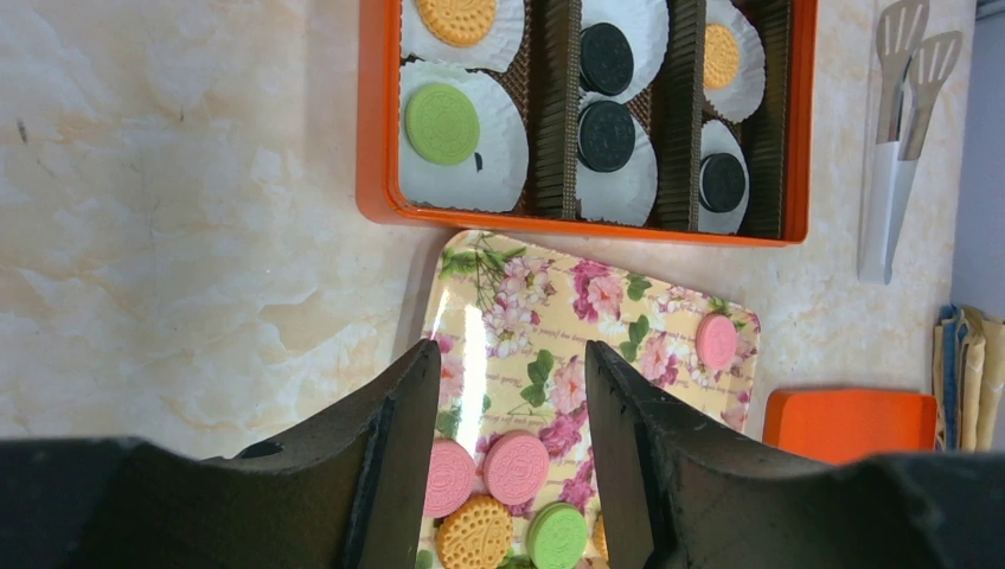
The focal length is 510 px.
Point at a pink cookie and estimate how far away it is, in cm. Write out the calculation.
Position in the image: (514, 468)
Opposite edges: (516, 432), (516, 504)
Span in pixels = 504 − 432 = 72 px
True span ≈ 4.6 cm
Depth = focal length × true span / span in pixels = 510 × 4.6 / 72 = 32.6 cm
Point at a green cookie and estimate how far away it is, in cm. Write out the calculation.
Position in the image: (441, 117)
Opposite edges: (442, 84), (442, 164)
Span in pixels = 164 − 84 = 80 px
True span ≈ 4.3 cm
Depth = focal length × true span / span in pixels = 510 × 4.3 / 80 = 27.4 cm
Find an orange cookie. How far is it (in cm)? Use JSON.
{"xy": [475, 530], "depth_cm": 30.2}
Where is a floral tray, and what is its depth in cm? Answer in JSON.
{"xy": [525, 299], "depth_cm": 32.5}
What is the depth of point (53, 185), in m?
0.211
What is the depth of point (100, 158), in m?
0.218
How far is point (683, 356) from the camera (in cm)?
40.0
